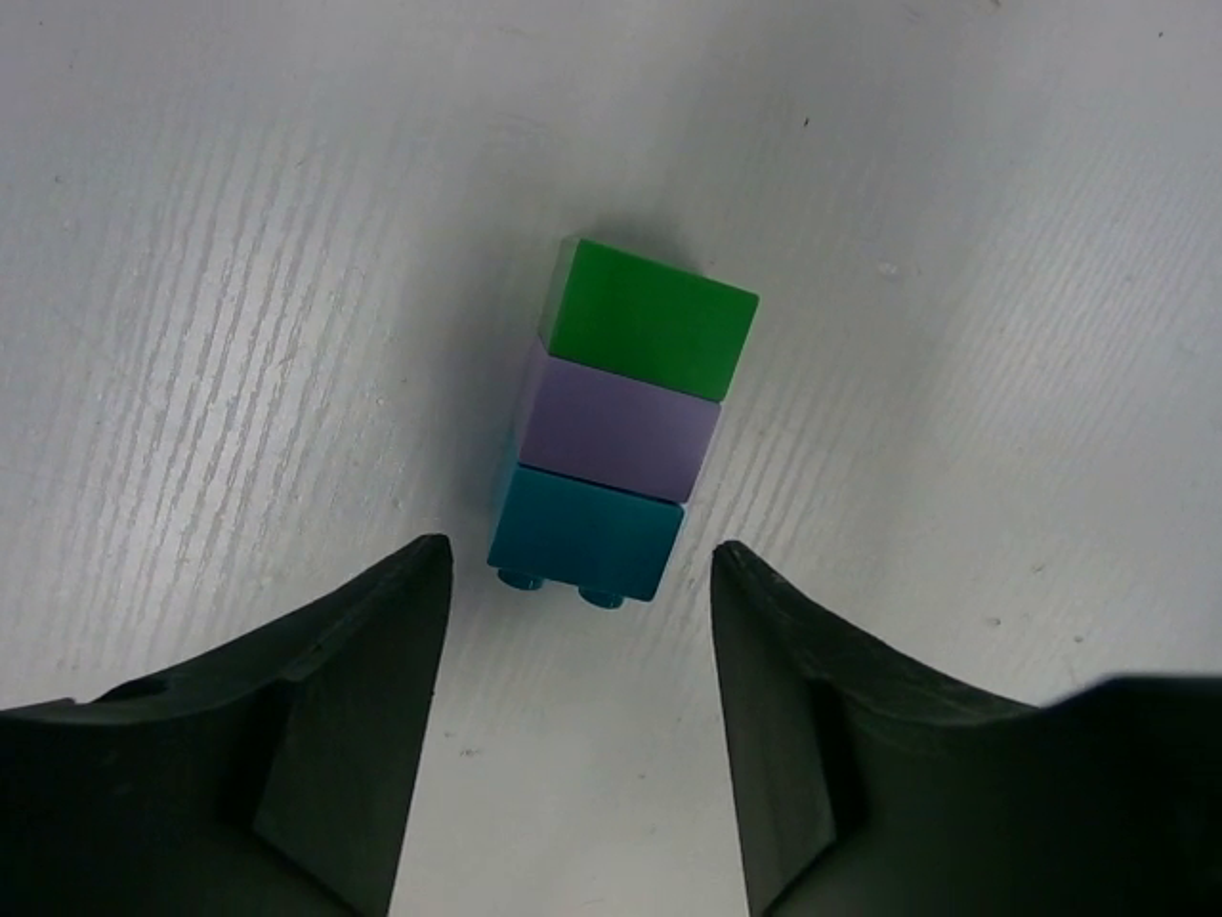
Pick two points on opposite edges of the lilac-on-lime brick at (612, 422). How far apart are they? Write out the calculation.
Actual size ≈ 1.8 cm
Opposite edges: (592, 480), (627, 379)
Size in pixels = sqrt((627 - 592)^2 + (480 - 379)^2) = 107 px
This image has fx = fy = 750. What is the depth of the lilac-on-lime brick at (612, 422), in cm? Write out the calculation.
Depth = focal length * actual size / size in pixels = 750 * 1.8 / 107 = 12.6 cm
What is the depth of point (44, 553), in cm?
14.8
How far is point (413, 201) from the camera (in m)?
0.14
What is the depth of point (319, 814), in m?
0.08
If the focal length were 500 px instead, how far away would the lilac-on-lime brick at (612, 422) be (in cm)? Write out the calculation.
Depth = focal length * actual size / size in pixels = 500 * 1.8 / 107 = 8.4 cm
